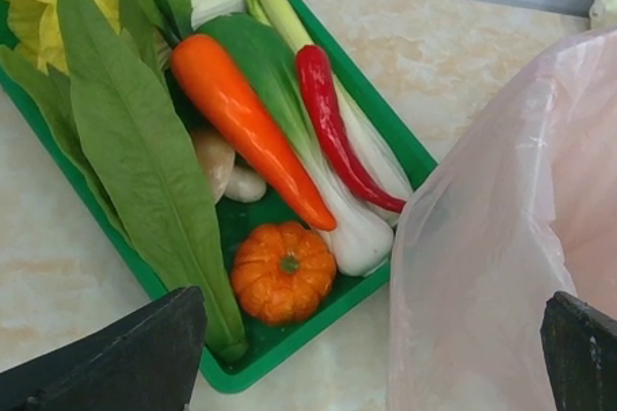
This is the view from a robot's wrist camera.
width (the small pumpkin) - 7.3 cm
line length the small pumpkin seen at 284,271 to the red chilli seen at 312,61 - 16.4 cm
